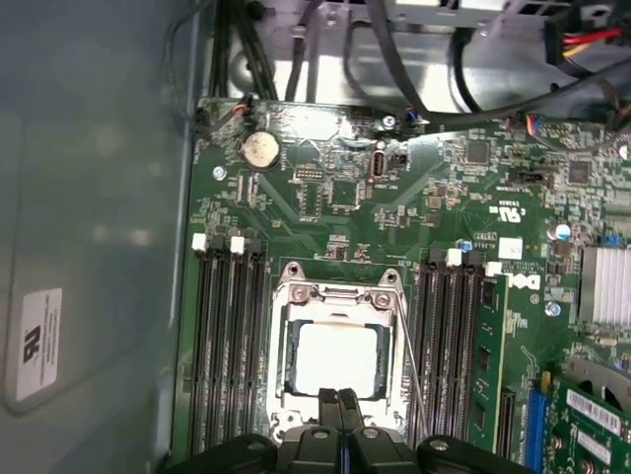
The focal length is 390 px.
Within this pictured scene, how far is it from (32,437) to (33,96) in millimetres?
98

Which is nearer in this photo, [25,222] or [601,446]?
[25,222]

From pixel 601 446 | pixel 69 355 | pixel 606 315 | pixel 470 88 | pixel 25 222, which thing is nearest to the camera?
pixel 25 222

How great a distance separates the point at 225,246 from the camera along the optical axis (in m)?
0.21

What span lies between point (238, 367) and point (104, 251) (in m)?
0.11

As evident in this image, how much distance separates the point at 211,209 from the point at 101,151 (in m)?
0.09

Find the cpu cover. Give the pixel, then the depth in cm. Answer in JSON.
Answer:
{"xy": [340, 293], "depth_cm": 21.6}

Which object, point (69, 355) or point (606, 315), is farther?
point (606, 315)

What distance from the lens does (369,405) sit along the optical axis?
213mm

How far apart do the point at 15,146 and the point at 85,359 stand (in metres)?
0.08

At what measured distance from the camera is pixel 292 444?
10.3cm

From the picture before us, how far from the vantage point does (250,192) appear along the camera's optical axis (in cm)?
22.3

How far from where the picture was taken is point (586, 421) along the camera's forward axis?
17.7 centimetres

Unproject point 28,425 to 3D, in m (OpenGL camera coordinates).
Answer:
(-0.084, -0.053, -0.112)

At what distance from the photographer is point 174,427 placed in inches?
8.71

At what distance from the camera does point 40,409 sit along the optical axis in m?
0.12

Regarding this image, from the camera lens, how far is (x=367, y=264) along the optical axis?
0.727 feet

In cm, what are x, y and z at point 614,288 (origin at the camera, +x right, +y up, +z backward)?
(16.2, -2.6, -21.0)

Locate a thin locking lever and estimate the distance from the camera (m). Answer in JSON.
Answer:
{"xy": [413, 366], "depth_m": 0.218}
